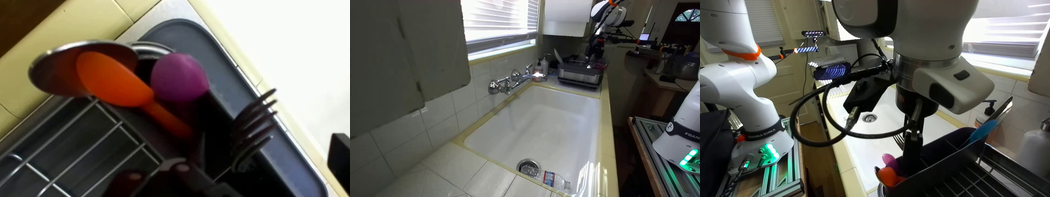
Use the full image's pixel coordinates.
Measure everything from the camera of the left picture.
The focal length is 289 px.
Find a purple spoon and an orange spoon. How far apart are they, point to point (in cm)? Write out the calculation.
Purple spoon: at (179, 76), depth ~ 15.5 cm
Orange spoon: at (112, 78), depth ~ 14.5 cm
Difference in the image plane ~ 3.3 cm
Depth difference = 15.5 - 14.5 = 1.0 cm
Straight-line distance = sqrt(difference in the image plane**2 + depth difference**2) = sqrt(3.3**2 + 1.0**2) = 3.4 cm
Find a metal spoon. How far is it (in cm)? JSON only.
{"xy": [51, 71], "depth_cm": 12.2}
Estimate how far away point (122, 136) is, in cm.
28.7
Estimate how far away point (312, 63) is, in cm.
54.8
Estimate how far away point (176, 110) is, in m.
0.202
